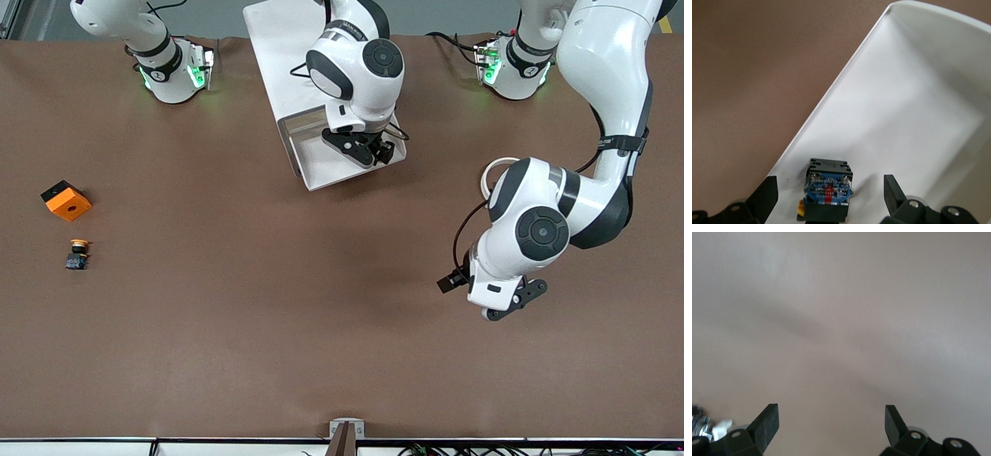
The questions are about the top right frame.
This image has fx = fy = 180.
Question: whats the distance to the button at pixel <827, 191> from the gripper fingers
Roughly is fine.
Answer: About 3 cm.

